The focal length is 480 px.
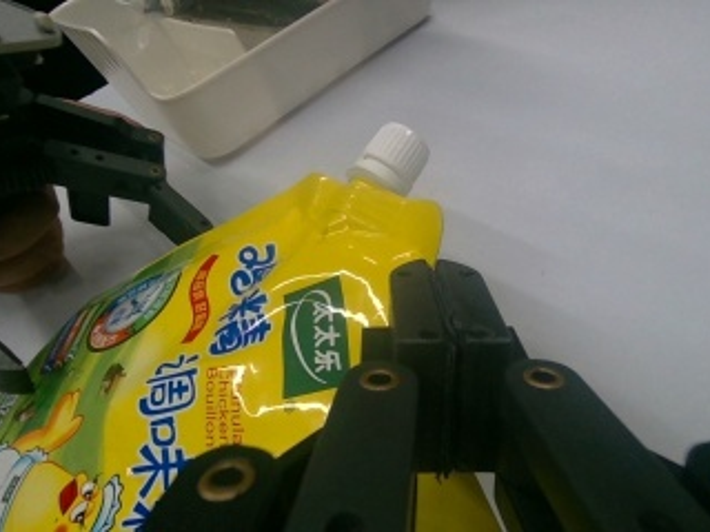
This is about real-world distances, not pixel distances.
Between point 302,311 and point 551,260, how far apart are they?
0.107 meters

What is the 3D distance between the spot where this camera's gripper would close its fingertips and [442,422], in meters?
0.038

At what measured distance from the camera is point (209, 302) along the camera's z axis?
154 millimetres

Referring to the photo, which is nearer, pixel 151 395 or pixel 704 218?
pixel 151 395

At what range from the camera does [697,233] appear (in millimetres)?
166

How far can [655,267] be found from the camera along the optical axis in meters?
0.163

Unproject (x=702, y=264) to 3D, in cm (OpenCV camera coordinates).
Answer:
(12.0, 0.0, 15.7)

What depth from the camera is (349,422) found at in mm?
62

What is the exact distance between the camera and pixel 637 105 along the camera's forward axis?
8.78 inches

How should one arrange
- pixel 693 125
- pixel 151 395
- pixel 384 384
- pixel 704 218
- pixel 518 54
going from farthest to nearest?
pixel 518 54 → pixel 693 125 → pixel 704 218 → pixel 151 395 → pixel 384 384

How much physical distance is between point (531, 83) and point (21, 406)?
11.00 inches

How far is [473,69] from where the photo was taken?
29.5 centimetres

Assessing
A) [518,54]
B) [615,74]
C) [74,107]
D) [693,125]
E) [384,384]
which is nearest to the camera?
[384,384]

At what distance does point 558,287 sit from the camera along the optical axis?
171mm

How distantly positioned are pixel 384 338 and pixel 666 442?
96mm

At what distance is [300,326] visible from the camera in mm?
117

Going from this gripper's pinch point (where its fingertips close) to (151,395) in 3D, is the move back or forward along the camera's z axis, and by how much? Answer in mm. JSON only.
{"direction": "forward", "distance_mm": 32}

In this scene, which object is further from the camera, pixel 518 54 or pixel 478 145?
pixel 518 54

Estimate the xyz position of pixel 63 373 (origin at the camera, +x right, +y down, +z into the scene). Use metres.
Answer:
(-0.101, 0.038, 0.175)

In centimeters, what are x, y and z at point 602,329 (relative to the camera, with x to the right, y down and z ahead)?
(8.2, 2.1, 15.5)

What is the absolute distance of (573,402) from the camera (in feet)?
0.207

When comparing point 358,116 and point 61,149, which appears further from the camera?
point 358,116

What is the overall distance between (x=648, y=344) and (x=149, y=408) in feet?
0.490

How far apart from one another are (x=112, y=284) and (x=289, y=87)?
158 mm

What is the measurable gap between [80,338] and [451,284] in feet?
0.490

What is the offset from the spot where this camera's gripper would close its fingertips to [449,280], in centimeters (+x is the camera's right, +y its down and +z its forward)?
(0.3, -0.3, -0.9)

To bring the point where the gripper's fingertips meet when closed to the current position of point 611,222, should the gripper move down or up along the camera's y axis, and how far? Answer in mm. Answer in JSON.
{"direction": "up", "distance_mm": 23}
